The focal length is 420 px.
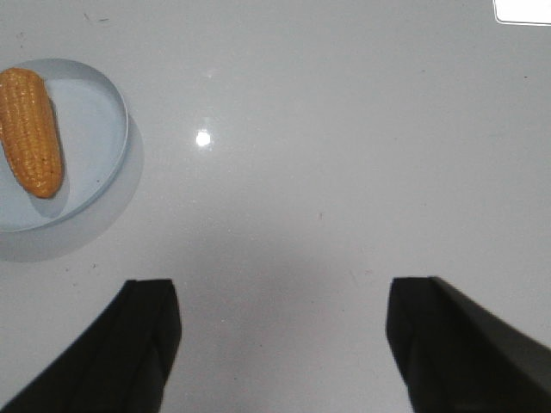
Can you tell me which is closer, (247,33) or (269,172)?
(269,172)

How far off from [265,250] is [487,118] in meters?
0.24

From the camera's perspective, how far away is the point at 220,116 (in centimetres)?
41.7

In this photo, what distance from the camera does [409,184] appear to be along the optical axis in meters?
0.38

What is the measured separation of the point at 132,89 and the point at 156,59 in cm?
4.2

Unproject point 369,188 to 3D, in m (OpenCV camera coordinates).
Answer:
(0.087, -0.008, 0.382)

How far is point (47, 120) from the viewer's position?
0.39 metres

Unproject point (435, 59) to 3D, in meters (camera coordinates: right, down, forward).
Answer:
(0.165, -0.139, 0.433)

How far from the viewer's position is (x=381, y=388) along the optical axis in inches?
12.59

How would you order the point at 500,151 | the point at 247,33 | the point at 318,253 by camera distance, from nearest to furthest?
the point at 318,253 → the point at 500,151 → the point at 247,33

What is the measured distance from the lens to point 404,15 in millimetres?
456

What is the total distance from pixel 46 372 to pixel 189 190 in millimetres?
315

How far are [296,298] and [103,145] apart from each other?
23.3 cm

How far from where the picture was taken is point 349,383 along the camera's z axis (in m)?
0.32

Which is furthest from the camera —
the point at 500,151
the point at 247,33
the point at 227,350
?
the point at 247,33

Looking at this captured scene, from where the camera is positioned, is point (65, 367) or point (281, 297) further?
point (281, 297)

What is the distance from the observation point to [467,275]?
349mm

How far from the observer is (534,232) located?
360mm

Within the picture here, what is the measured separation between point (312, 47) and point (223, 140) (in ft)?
0.46

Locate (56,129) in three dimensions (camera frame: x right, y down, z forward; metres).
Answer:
(-0.211, -0.066, 0.418)

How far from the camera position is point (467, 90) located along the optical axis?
0.42m

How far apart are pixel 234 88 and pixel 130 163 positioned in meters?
0.13
